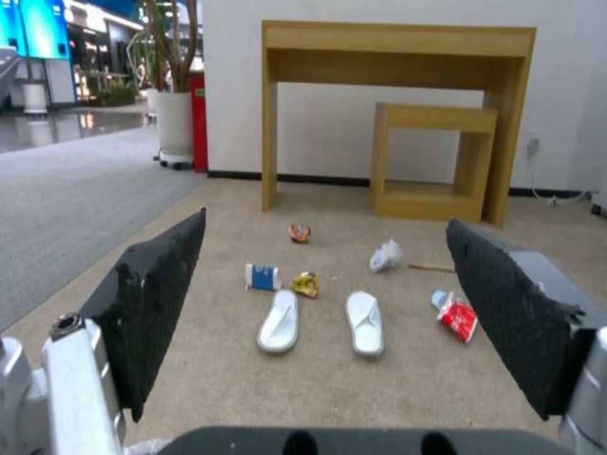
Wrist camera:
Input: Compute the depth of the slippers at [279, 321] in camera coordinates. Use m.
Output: It's roughly 0.851 m from the lens.
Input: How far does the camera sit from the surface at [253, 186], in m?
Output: I'd estimate 2.136 m.
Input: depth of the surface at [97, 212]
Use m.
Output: 1.617 m, roughly.
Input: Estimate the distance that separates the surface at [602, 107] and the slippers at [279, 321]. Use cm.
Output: Roughly 250.4 cm.
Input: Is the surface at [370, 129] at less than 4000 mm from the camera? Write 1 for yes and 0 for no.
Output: 1
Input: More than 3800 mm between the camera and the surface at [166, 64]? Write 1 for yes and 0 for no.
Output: 0
